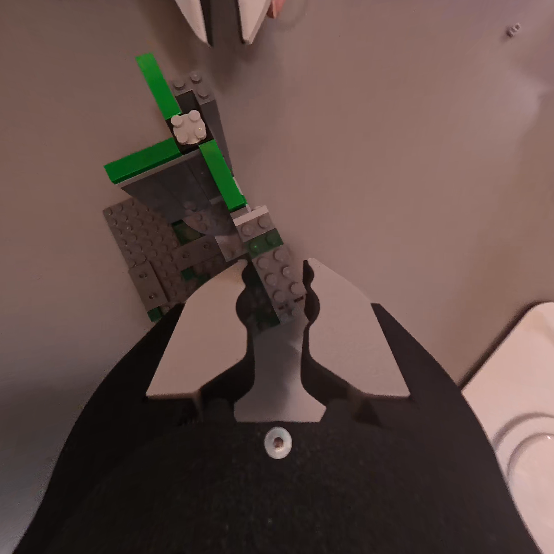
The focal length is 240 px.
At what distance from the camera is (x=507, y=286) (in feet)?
0.619

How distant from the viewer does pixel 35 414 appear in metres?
0.161

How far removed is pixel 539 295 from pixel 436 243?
9.5 cm

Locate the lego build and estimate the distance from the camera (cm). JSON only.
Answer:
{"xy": [191, 191], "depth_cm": 13.5}

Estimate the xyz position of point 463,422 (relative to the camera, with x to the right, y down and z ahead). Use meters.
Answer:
(0.045, 0.035, 0.056)

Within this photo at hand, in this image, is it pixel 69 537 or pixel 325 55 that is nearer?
pixel 69 537

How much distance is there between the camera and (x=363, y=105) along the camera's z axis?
7.49 inches

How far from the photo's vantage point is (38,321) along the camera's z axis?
0.165 metres

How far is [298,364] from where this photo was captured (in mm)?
174

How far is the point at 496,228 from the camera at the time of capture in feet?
0.628

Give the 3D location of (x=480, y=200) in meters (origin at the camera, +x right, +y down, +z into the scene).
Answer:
(0.166, -0.062, 0.192)

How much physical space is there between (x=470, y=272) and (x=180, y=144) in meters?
0.220

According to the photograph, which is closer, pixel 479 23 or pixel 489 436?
pixel 489 436

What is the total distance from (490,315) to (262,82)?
25.8 centimetres

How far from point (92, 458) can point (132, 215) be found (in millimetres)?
161

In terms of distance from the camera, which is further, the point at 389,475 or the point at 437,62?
the point at 437,62

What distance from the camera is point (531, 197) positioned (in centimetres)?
19.5

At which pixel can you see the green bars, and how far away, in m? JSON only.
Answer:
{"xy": [143, 164], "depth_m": 0.101}

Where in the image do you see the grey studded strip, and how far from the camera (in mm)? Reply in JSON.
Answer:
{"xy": [279, 279], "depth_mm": 101}

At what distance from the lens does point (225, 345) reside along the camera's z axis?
0.076 meters
